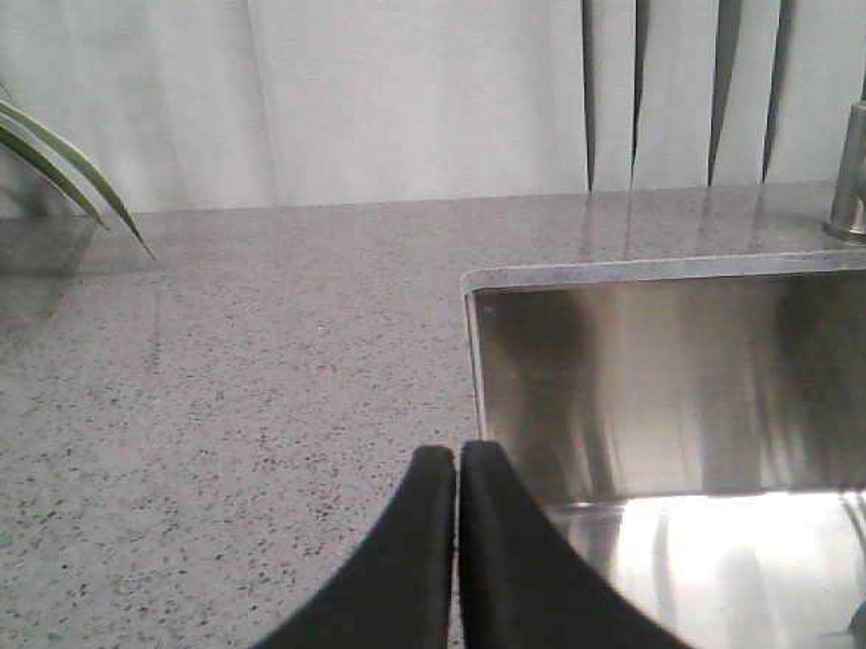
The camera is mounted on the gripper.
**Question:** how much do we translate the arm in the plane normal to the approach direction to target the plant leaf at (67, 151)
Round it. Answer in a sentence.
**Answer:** The offset is 23 centimetres to the left and 1 centimetre up.

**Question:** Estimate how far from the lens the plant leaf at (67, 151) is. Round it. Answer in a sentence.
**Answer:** Its depth is about 44 centimetres.

